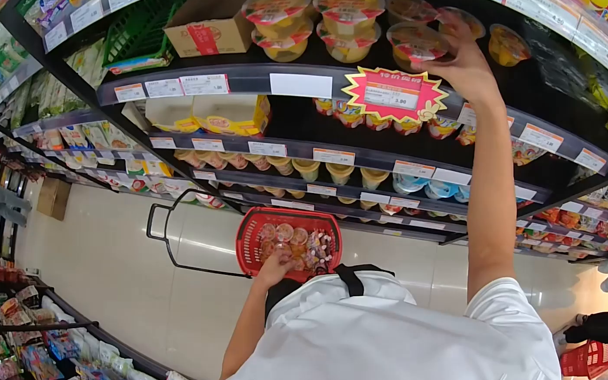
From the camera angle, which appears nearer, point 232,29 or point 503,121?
point 503,121

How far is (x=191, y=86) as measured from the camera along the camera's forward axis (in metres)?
0.41

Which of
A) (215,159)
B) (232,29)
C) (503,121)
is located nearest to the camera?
(503,121)

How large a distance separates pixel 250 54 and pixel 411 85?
0.862 ft

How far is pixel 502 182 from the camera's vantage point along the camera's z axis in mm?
290

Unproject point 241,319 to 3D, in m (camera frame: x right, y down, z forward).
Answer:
(-0.140, 0.272, 0.513)

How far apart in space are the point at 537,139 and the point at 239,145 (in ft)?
2.10

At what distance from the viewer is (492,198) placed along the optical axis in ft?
0.98

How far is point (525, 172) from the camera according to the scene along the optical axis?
50.8cm

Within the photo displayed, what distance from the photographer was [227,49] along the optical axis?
399mm

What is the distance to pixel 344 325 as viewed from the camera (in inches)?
12.83

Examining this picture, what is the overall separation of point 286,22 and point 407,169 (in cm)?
41.7

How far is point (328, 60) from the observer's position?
379 mm

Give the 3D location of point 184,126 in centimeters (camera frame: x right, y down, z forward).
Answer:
(-30.2, -16.3, 60.9)

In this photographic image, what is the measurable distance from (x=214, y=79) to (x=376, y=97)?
26.1 centimetres

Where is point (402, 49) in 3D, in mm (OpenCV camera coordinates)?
(124, -191, 302)

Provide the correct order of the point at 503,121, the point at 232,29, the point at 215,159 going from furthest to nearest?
1. the point at 215,159
2. the point at 232,29
3. the point at 503,121

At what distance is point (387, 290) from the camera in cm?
46.4

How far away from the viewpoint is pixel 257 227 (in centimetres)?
129.3

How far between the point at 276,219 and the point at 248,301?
0.71 m

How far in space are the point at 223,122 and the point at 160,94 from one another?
0.16 meters

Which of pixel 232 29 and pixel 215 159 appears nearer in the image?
pixel 232 29
